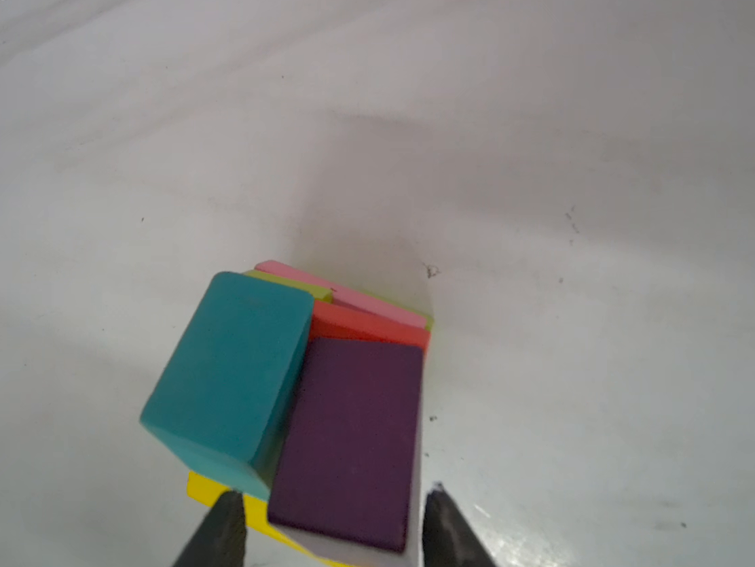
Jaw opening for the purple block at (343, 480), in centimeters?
About 2.8 centimeters, judging by the image.
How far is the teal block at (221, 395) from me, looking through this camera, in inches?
Roughly 4.2 inches from the viewpoint.
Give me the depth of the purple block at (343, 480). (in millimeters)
Around 96 millimeters.
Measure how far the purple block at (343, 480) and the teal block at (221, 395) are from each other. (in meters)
Just about 0.033 meters.
